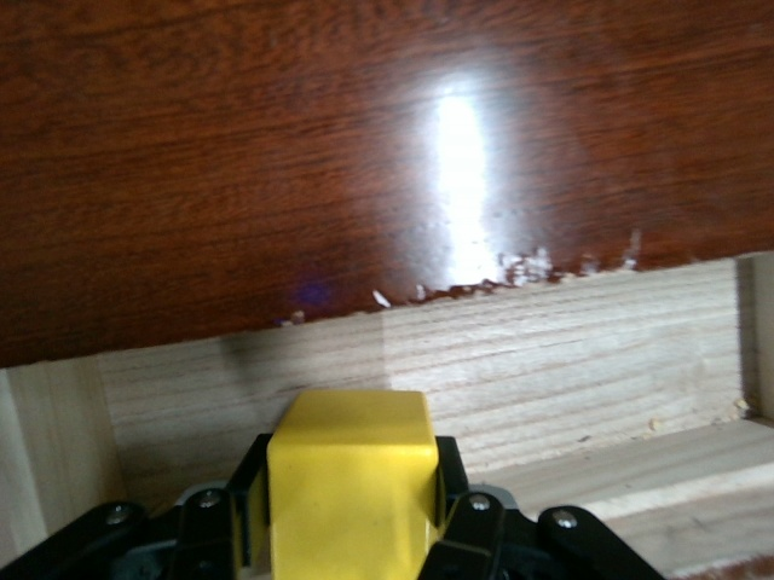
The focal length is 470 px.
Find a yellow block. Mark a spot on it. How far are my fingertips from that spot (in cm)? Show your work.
Where the fingertips would meet: pixel (359, 462), depth: about 16.4 cm
Yellow block: pixel (351, 477), depth: about 13.1 cm
Forward = object depth - fingertip depth = 13.1 - 16.4 = -3.3 cm
Right of the fingertips: about 0.0 cm
Down from the fingertips: about -0.7 cm
Straight-line distance = sqrt(forward^2 + right^2 + down^2) = sqrt((-3.3)^2 + 0.0^2 + (-0.7)^2) = 3.4 cm
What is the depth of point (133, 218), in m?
0.108
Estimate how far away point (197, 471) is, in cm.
19.9
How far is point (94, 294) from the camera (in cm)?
10.8
